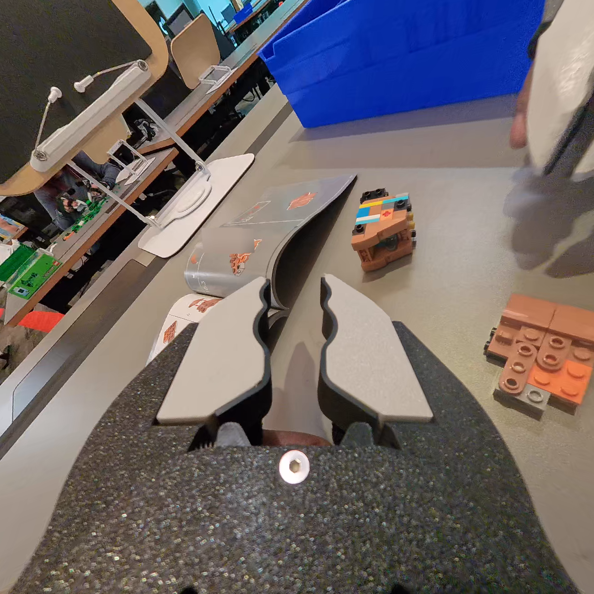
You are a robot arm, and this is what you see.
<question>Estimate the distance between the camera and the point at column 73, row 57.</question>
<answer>326mm</answer>
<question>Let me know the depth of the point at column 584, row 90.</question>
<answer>93mm</answer>
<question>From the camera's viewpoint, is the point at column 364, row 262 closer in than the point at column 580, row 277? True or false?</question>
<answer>false</answer>
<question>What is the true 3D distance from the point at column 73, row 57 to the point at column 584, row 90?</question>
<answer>519mm</answer>
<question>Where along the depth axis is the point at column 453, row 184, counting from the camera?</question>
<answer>190mm</answer>
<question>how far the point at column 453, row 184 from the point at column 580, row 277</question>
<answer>103mm</answer>
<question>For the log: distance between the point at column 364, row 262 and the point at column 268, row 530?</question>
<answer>161mm</answer>
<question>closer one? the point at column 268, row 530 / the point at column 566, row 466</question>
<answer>the point at column 268, row 530</answer>
